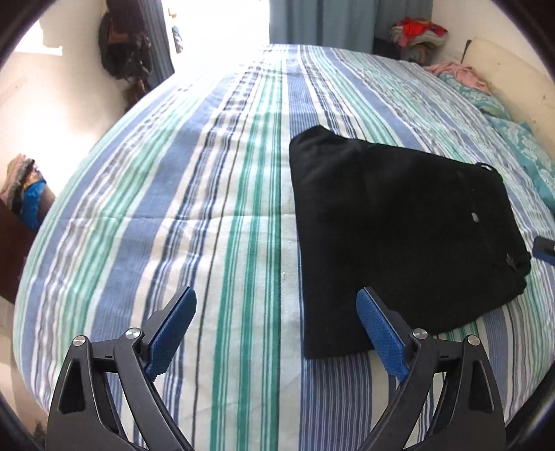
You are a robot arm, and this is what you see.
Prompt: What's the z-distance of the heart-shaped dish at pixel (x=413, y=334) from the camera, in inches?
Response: Not in frame

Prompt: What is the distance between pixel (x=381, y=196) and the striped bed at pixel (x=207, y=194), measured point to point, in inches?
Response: 7.8

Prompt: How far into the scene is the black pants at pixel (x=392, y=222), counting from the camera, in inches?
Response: 7.7

